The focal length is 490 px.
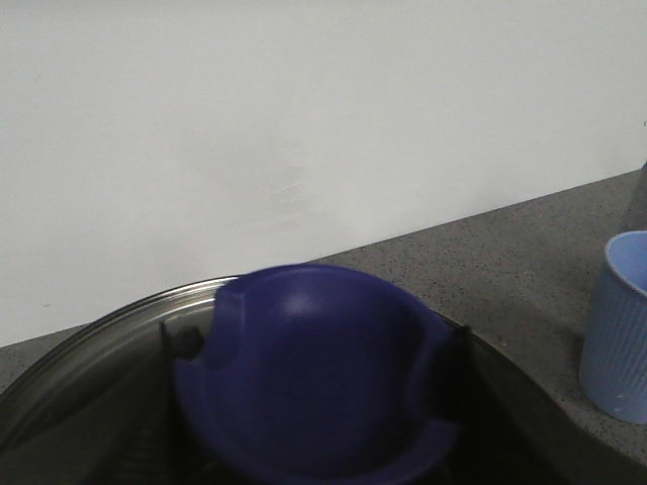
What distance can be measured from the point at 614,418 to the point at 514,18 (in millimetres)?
322

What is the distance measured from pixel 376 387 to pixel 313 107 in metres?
0.305

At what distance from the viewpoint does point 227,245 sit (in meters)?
0.416

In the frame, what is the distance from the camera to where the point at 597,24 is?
479 millimetres

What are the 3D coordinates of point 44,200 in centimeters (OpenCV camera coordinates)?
(-18.3, -1.3, 32.8)

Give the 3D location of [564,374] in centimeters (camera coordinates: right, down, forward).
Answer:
(16.8, 10.8, 35.0)

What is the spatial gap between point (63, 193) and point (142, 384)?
11.50 inches

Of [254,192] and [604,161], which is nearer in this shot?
[254,192]

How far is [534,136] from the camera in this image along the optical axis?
52.3 centimetres

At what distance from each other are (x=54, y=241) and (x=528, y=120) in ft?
1.445

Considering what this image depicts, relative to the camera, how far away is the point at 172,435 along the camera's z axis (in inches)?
3.32

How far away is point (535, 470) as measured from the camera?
68 mm

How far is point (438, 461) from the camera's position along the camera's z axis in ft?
0.274

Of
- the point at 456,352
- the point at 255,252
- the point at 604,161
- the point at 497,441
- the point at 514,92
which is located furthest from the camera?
the point at 604,161

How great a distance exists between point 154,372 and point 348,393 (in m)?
0.043

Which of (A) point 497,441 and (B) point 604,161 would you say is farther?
(B) point 604,161

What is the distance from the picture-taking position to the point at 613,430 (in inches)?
12.43

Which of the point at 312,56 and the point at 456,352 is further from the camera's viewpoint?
the point at 312,56

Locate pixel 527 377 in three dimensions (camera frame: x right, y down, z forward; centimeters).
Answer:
(3.5, 2.7, 8.6)

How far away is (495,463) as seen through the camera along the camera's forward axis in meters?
0.078

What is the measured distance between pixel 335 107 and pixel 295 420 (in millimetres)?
322

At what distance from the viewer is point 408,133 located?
0.444 meters

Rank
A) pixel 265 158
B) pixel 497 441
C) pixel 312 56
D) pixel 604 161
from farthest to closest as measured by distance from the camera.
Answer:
pixel 604 161 > pixel 265 158 > pixel 312 56 > pixel 497 441
